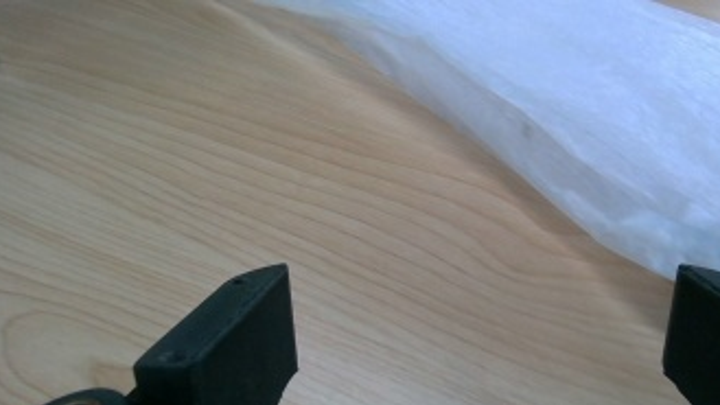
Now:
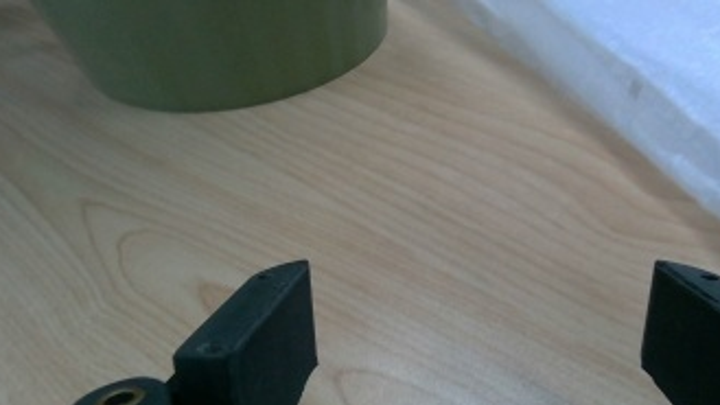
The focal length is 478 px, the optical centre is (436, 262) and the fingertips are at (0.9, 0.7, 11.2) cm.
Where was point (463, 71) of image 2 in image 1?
[371, 121]
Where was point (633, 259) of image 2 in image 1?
[532, 298]
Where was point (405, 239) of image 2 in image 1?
[310, 298]
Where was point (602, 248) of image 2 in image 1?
[503, 289]
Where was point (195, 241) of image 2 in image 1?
[90, 319]
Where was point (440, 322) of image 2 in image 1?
[344, 382]
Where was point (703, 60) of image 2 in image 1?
[596, 96]
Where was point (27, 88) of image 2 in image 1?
out of view
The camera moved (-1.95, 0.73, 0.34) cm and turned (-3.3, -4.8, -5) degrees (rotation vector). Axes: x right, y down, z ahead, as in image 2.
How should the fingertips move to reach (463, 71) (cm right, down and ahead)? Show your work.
In image 1: (371, 121)
Lens distortion: small
With the camera's turn undone = (371, 121) rotated by (3.3, 4.8, 5) degrees = (424, 88)
Disparity in x = 424 - 463 = -39 px
Pixels from centre = 424 - 436 = -12 px
Depth = (focal length · move right - pixels from centre · move ahead) / disparity = (478 · (-1.95) - (-12) · 0.34) / (-39) = (-932.1 - (-4.08)) / (-39) = -928.02 / (-39) = 23.8 cm
Right of the camera = (x - centre x) · depth / focal length = (463 - 436) · 23.8 / 478 = 1.3 cm
Down from the camera = (y - centre y) · depth / focal length = (71 - 262) · 23.8 / 478 = -9.5 cm
Offset = (right, down, depth) - fingertips = (1.3, -9.5, 23.8) - (0.9, 0.7, 11.2) = (0.4, -10.2, 12.6) cm
Would the fingertips close on that exact spot? no
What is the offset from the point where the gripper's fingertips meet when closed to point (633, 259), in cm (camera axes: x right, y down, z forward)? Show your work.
In image 1: (532, 298)
Lens distortion: small
With the camera's turn undone = (532, 298) rotated by (3.3, 4.8, 5) degrees = (572, 281)
Disparity in x = 572 - 633 = -61 px
Pixels from centre = 572 - 436 = 136 px
Depth = (focal length · move right - pixels from centre · move ahead) / disparity = (478 · (-1.95) - 136 · 0.34) / (-61) = (-932.1 - 46.24) / (-61) = -978.34 / (-61) = 16.0 cm
Right of the camera = (x - centre x) · depth / focal length = (633 - 436) · 16.0 / 478 = 6.6 cm
Down from the camera = (y - centre y) · depth / focal length = (259 - 262) · 16.0 / 478 = -0.1 cm
Offset = (right, down, depth) - fingertips = (6.6, -0.1, 16.0) - (0.9, 0.7, 11.2) = (5.7, -0.8, 4.8) cm
Would the fingertips close on that exact spot? no
